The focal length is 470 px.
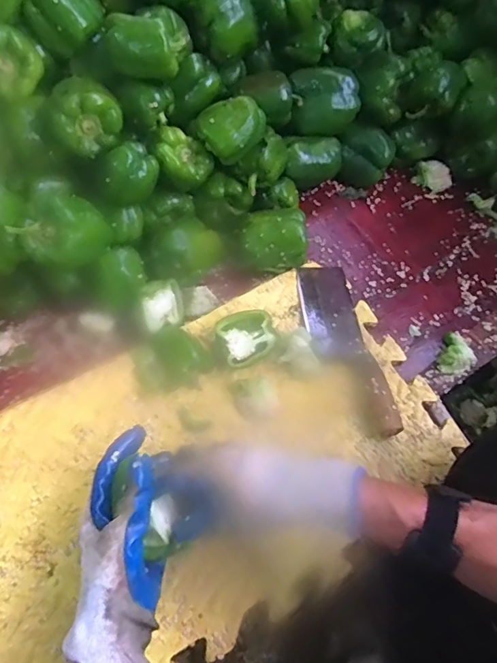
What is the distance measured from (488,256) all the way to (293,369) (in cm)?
32.9

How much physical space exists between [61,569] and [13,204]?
360 mm

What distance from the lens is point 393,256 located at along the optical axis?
0.633m

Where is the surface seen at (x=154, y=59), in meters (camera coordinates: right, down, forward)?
(-0.098, -0.283, 0.493)

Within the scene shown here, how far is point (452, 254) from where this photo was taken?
2.096 feet

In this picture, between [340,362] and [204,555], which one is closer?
[204,555]

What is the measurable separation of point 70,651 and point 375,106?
66.6cm

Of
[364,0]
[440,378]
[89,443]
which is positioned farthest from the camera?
[364,0]

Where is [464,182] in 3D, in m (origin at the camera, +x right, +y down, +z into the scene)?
(0.309, -0.213, 0.678)

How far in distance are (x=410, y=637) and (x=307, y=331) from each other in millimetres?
353

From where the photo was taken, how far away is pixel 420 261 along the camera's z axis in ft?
2.058

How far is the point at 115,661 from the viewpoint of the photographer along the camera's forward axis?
12.73 inches

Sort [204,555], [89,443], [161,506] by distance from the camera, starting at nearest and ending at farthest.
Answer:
[161,506], [204,555], [89,443]

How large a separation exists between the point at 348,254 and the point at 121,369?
0.326 meters

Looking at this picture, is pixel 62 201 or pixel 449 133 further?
pixel 449 133

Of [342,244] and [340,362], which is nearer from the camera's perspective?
[340,362]

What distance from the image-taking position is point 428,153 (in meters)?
0.674

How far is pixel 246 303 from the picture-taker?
56.3 centimetres

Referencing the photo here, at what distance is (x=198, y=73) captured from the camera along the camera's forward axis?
56.4cm

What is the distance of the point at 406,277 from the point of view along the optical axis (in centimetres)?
61.8

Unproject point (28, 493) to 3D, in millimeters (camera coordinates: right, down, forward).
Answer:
(-217, 161, 469)

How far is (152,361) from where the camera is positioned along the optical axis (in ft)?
1.725

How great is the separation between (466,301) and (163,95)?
1.452 ft
